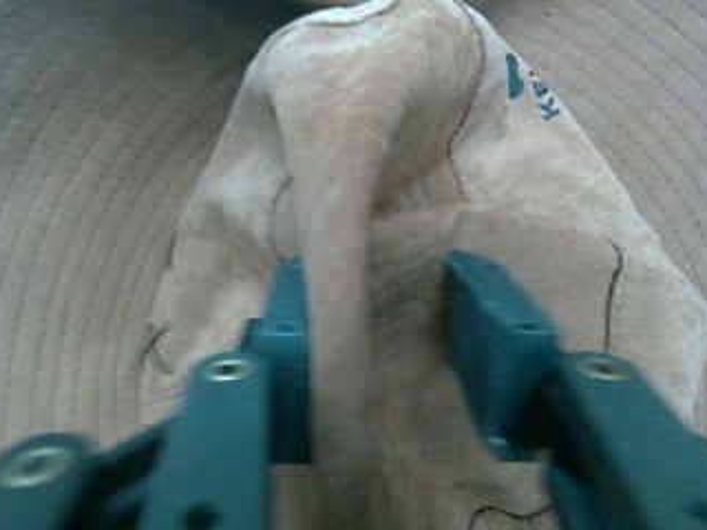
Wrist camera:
The estimated depth of the point at x=157, y=274 from the camera is 18.2 centimeters.
Between the point at x=637, y=131 and the point at x=12, y=376, the one more in the foreground is the point at x=12, y=376.
The camera sees the point at x=29, y=325 at a depth of 16.2 centimeters.
The camera's distance to the point at x=542, y=350 comes out to 7.6 centimeters.
